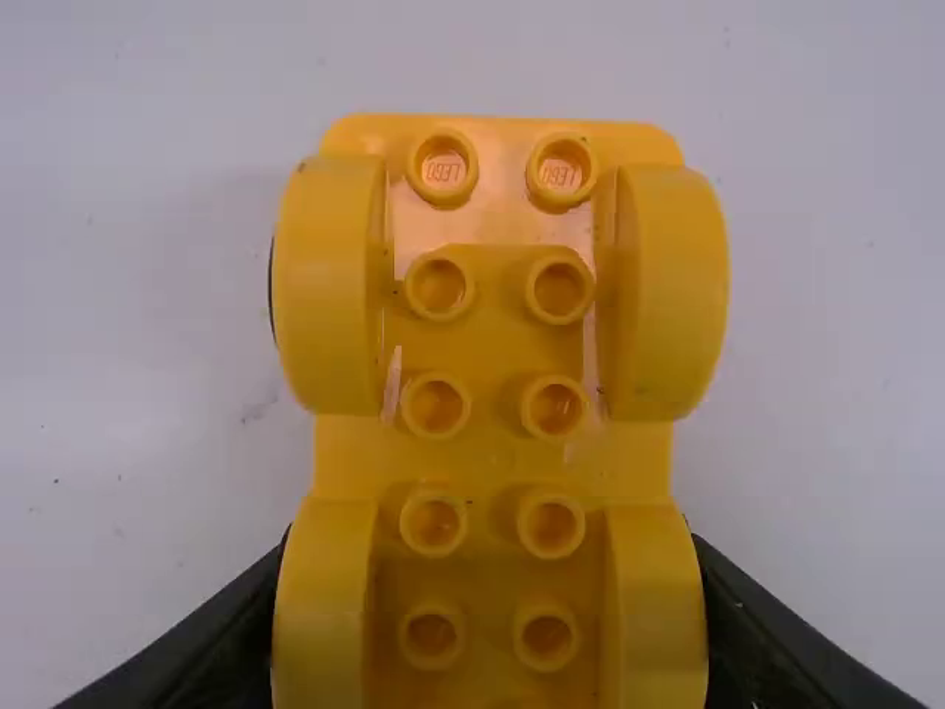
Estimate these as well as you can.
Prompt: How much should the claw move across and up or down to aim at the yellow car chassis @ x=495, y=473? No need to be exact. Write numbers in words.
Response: right zero centimetres, then up two centimetres

